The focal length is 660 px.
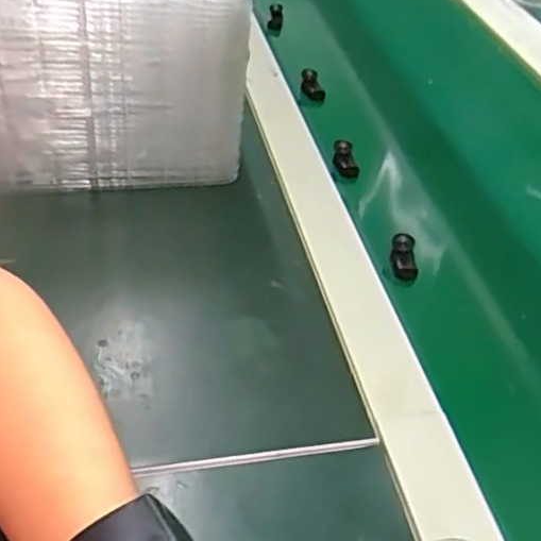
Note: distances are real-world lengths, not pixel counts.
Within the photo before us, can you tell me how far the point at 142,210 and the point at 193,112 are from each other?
7.8 centimetres

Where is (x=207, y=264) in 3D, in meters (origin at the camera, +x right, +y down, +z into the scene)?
(-0.042, -0.004, 0.448)

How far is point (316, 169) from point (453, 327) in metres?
0.628

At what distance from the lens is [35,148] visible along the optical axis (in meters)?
0.442

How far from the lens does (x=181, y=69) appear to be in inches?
16.91

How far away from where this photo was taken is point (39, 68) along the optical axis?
1.339ft

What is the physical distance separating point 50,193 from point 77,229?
3.1 centimetres

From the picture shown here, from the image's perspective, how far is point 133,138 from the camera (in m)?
0.454

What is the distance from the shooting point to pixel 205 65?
433 millimetres

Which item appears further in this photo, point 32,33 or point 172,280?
point 172,280

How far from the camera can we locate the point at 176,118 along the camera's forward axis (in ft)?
1.483

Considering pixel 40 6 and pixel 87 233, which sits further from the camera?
pixel 87 233

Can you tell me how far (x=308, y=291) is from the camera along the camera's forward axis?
415mm

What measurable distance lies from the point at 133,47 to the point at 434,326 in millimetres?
830

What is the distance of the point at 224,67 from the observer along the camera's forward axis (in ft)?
1.436

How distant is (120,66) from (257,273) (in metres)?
0.155

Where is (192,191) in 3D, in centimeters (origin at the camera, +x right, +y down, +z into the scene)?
(-5.6, -5.7, 48.2)

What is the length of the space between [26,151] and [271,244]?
173mm

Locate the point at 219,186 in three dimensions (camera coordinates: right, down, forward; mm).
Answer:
(-37, -61, 486)

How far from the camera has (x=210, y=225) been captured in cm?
46.7

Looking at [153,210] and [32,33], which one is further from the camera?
[153,210]
